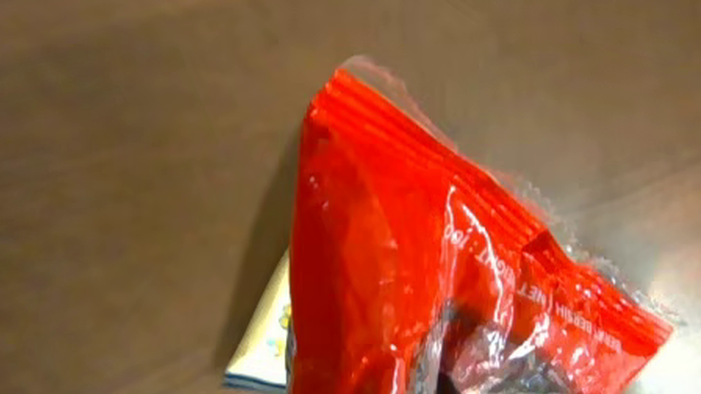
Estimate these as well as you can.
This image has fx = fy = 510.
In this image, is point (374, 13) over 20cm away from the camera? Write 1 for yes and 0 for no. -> 1
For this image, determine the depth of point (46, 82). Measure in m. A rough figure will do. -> Approximately 0.38m
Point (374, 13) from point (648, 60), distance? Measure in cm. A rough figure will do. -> Approximately 29cm
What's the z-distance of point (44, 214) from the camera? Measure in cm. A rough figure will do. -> Approximately 37cm
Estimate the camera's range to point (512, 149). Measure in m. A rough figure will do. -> Approximately 0.46m
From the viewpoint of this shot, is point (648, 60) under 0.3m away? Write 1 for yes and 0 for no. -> 0
